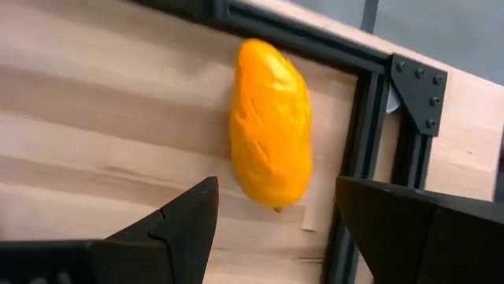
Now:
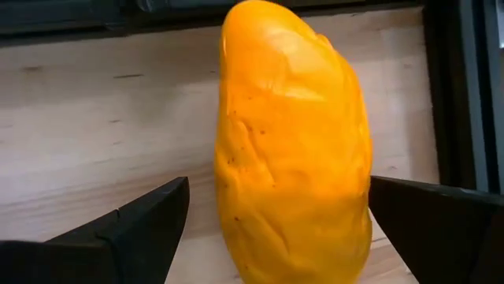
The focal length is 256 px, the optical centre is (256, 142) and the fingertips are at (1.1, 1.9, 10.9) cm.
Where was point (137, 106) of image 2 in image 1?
[182, 62]
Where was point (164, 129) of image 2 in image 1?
[193, 81]
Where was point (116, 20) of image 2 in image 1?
[197, 15]
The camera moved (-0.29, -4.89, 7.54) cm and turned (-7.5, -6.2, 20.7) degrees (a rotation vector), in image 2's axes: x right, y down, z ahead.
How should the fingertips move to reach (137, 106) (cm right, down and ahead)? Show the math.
Same point in image 1: (182, 62)
Lens distortion: small
Corrected for the turn = (182, 62) rotated by (7.5, 6.2, -20.7) degrees = (179, 55)
Disparity in y = 55 - 106 = -51 px
Pixels from centre = 55 - 142 = -87 px
Depth = (focal length * move down - pixels from centre * move ahead) / disparity = (256 * (-4.89) - (-87) * 7.54) / (-51) = (-1251.84 - (-655.98)) / (-51) = -595.86 / (-51) = 11.7 cm
Right of the camera = (x - centre x) * depth / focal length = (137 - 256) * 11.7 / 256 = -5.4 cm
Down from the camera = (y - centre y) * depth / focal length = (106 - 142) * 11.7 / 256 = -1.6 cm
Offset = (right, down, depth) - fingertips = (-5.4, -1.6, 11.7) - (1.1, 1.9, 10.9) = (-6.5, -3.5, 0.8) cm
Between the fingers? no
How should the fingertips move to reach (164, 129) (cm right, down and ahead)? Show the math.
Same point in image 1: (193, 81)
Lens distortion: small
Corrected for the turn = (193, 81) rotated by (7.5, 6.2, -20.7) degrees = (196, 69)
Disparity in y = 69 - 129 = -60 px
Pixels from centre = 69 - 142 = -73 px
Depth = (focal length * move down - pixels from centre * move ahead) / disparity = (256 * (-4.89) - (-73) * 7.54) / (-60) = (-1251.84 - (-550.42)) / (-60) = -701.42 / (-60) = 11.7 cm
Right of the camera = (x - centre x) * depth / focal length = (164 - 256) * 11.7 / 256 = -4.2 cm
Down from the camera = (y - centre y) * depth / focal length = (129 - 142) * 11.7 / 256 = -0.6 cm
Offset = (right, down, depth) - fingertips = (-4.2, -0.6, 11.7) - (1.1, 1.9, 10.9) = (-5.3, -2.5, 0.8) cm
Between the fingers? no
